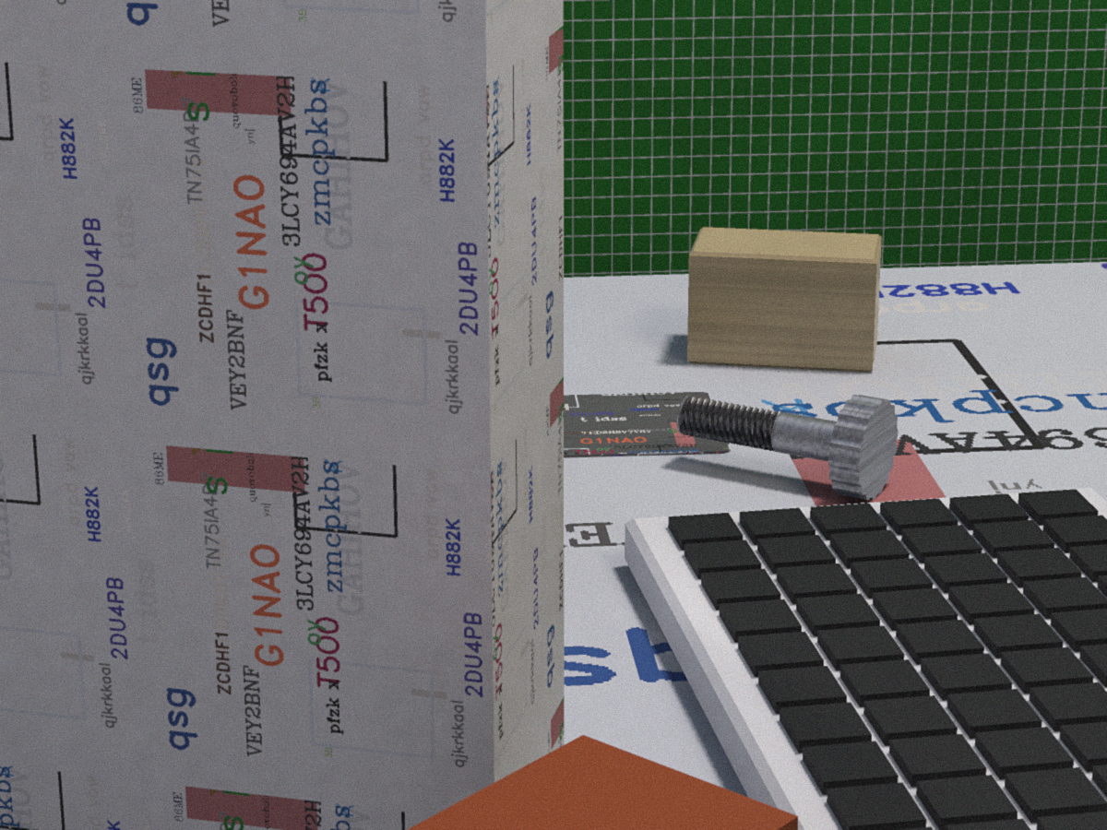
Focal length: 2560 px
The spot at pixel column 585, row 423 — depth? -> Its depth is about 77.9 cm.
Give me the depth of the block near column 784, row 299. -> Approximately 82.2 cm.
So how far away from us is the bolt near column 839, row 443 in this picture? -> It's about 70.8 cm away.
